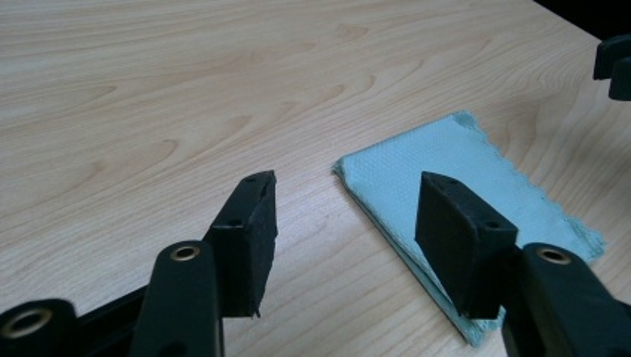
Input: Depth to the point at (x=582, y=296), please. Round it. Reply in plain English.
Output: Around 5 cm.
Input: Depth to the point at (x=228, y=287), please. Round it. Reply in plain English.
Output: Around 7 cm.
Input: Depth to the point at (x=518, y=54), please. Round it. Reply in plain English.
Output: Around 35 cm.
